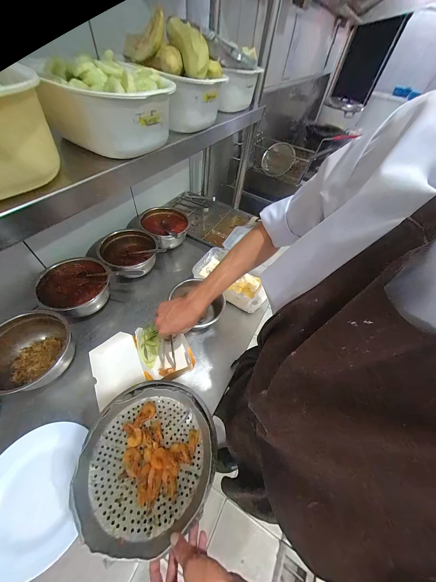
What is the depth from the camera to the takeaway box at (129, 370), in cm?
53.8
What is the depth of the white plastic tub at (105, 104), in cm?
35.4
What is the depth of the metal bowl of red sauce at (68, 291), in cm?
61.7
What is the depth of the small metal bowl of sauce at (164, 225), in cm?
82.3
